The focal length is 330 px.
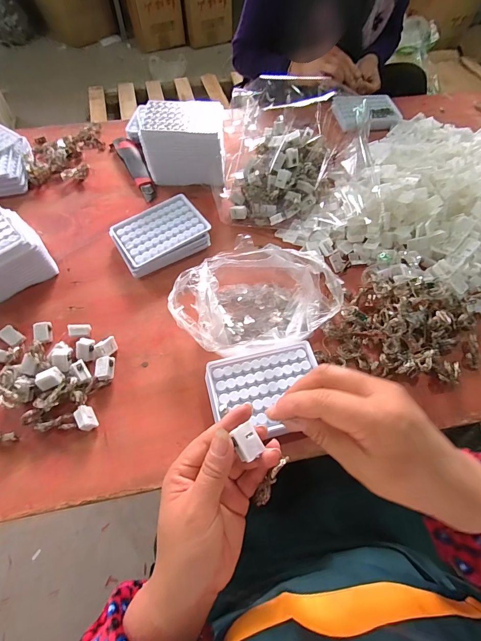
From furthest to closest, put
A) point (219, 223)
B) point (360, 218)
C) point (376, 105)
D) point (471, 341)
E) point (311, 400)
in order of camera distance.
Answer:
point (376, 105) > point (219, 223) > point (360, 218) > point (471, 341) > point (311, 400)

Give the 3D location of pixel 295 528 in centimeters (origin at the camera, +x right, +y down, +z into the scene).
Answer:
(7.2, 27.4, 43.1)

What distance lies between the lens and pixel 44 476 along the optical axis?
361 mm

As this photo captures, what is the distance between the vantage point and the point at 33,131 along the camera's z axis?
0.660 metres

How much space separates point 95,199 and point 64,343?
29.5cm

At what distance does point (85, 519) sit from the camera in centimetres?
78.1

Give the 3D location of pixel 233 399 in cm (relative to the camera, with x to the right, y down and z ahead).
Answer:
(-0.8, 9.0, 37.2)

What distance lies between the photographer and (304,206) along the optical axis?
0.548m

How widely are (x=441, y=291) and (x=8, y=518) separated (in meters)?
0.581

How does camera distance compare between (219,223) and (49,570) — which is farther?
(49,570)

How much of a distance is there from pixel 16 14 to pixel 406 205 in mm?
2634

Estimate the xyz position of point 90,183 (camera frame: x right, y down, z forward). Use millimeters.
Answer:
(-276, -251, 601)

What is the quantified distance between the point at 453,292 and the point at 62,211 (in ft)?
2.084

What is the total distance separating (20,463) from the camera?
0.369 metres

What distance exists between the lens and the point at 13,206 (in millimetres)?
556

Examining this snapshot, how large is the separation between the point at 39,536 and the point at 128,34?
2577 millimetres

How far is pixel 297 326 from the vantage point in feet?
1.432

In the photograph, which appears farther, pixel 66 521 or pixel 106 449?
pixel 66 521

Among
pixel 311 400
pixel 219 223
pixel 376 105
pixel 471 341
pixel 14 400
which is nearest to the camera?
pixel 311 400

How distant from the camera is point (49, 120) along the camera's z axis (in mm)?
1956

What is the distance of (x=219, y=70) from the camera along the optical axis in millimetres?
1774

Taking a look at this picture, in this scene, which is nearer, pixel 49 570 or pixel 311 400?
pixel 311 400

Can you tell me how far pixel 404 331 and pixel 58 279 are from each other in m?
0.493
